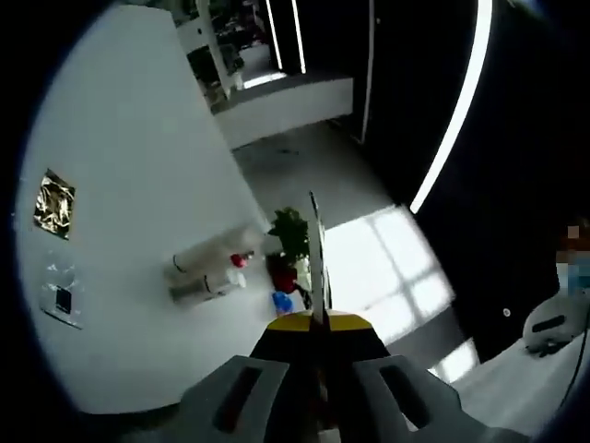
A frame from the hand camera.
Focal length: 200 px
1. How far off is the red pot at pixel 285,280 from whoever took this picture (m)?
Roughly 1.064 m from the viewpoint.
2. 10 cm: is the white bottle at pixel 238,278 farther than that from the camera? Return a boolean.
true
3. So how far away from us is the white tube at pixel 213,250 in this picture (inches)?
10.0 in from the camera.
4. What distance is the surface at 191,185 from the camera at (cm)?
I'd estimate 45.5 cm.
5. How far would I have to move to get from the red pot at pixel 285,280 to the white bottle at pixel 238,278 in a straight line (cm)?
That's roughly 80.7 cm.
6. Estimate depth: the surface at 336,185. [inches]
I'd say 115.6 in.
